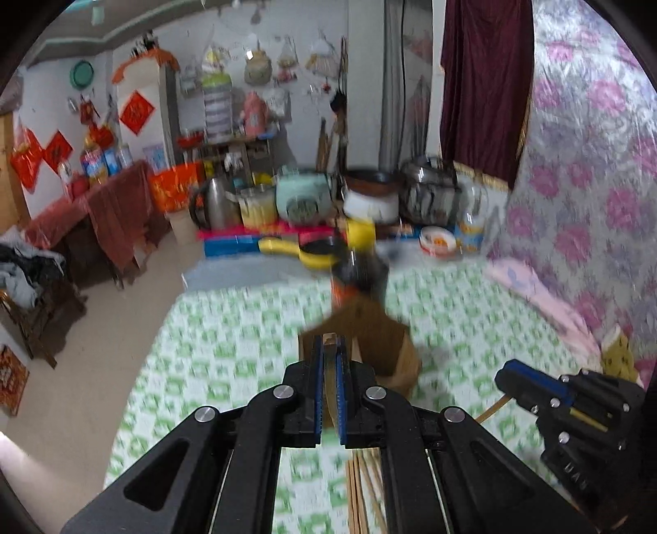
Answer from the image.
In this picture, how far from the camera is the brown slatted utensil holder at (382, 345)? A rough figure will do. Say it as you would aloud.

three hundred twenty-two millimetres

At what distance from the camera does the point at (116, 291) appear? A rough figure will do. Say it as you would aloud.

one thousand three hundred fifty-eight millimetres

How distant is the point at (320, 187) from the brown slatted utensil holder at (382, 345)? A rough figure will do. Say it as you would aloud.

seven hundred seventeen millimetres

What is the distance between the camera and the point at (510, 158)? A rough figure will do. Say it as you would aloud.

five hundred fifty-eight millimetres

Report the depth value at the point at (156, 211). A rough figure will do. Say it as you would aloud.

one thousand six hundred fifty-two millimetres

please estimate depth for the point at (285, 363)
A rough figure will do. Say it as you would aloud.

four hundred thirty-six millimetres

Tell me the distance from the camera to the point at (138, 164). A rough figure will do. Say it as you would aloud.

one thousand three hundred fifty-four millimetres

